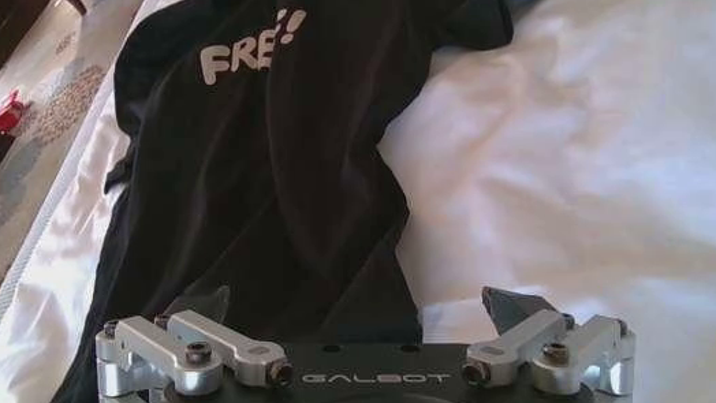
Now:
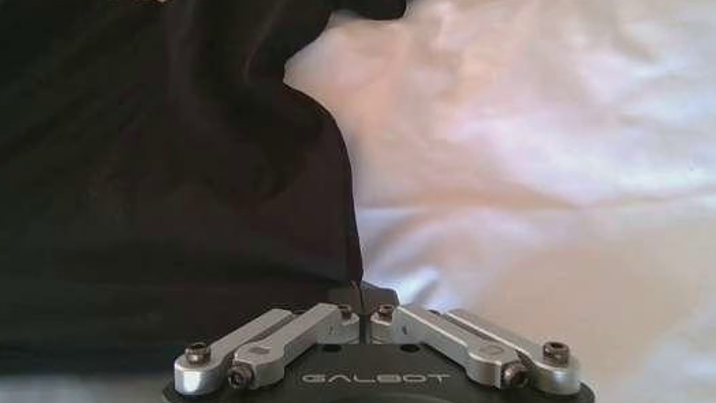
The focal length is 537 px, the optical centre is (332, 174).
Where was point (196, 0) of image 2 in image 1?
[296, 72]
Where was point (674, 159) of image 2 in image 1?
out of view
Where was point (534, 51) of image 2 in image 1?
[680, 60]
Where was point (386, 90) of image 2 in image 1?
[506, 140]
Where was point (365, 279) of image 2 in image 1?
hidden
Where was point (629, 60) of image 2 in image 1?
out of view
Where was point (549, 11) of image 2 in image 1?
[692, 2]
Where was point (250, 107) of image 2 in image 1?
[365, 185]
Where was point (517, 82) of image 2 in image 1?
[663, 106]
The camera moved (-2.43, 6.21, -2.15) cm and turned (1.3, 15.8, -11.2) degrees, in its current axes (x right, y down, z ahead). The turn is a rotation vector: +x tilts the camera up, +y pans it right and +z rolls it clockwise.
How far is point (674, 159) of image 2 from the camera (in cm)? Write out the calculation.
Match in image 1: out of view, so can't triangulate
Depth ≈ 31.1 cm
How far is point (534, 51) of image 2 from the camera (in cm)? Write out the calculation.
Match in image 1: (680, 60)
Lens distortion: small
Corrected for the turn = (680, 60) rotated by (-1.3, -15.8, 11.2) degrees = (509, 134)
Shift in y = 134 - 51 = 83 px
Pixels from centre = 134 - 174 = -40 px
Depth = (focal length * move down - pixels from centre * move ahead) / shift = (537 * 6.21 - (-40) * (-2.15)) / 83 = (3334.77 - 86) / 83 = 3248.77 / 83 = 39.1 cm
